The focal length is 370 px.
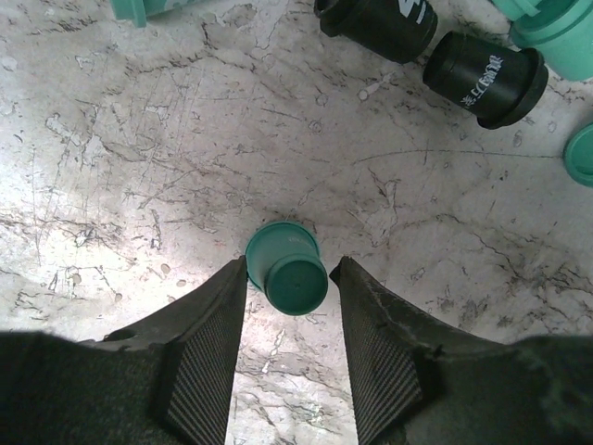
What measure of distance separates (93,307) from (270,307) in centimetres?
8.4

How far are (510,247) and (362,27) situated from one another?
0.502 ft

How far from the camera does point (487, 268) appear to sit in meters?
0.21

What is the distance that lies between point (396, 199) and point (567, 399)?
0.16 m

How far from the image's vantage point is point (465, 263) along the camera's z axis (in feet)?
0.69

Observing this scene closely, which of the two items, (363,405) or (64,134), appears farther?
(64,134)

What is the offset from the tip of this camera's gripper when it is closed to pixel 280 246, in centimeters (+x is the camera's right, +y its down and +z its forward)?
(-0.2, -0.9, 0.0)

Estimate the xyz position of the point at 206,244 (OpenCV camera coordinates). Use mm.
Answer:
(-44, 9, 172)

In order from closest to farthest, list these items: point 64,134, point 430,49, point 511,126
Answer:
point 64,134 < point 430,49 < point 511,126

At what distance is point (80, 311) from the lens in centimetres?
16.7

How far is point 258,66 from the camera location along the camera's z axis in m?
0.16

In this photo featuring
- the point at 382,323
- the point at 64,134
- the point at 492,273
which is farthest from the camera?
the point at 492,273

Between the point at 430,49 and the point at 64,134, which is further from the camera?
the point at 430,49

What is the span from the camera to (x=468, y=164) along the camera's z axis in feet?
0.63

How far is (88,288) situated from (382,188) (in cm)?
14.8

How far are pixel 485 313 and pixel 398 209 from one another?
0.309ft

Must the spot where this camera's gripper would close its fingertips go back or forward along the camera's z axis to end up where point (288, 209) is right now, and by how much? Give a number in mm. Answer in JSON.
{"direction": "forward", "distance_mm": 28}

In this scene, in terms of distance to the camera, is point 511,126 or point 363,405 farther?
point 511,126

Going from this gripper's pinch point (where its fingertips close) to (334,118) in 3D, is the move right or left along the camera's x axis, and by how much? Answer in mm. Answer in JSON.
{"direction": "right", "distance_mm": 23}

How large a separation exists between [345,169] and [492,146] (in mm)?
83

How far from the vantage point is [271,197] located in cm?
17.3

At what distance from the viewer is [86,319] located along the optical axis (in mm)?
169

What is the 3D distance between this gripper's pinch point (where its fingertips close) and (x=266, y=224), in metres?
0.03

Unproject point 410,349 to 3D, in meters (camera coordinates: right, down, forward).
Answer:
(0.019, 0.021, 0.062)

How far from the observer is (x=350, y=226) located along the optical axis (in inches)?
7.34

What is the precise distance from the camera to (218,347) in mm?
97

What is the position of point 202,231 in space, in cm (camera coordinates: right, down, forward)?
(-4.5, 0.3, 17.0)
